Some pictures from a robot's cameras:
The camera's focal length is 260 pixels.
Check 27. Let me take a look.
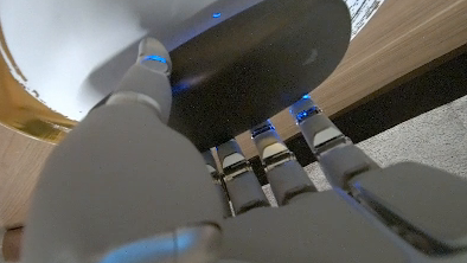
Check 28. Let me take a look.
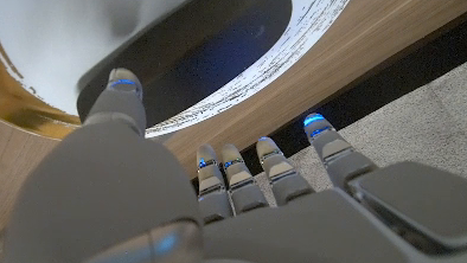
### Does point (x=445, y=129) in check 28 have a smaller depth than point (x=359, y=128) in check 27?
Yep.

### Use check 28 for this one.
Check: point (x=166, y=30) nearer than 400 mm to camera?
Yep.

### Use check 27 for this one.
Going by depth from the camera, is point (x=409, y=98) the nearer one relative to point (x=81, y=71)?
Nope.

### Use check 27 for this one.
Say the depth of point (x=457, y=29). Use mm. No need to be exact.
328 mm.

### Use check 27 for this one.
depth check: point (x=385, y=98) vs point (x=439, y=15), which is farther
Point (x=385, y=98).

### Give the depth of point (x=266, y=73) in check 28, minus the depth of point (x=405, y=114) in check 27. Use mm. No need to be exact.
-119 mm.

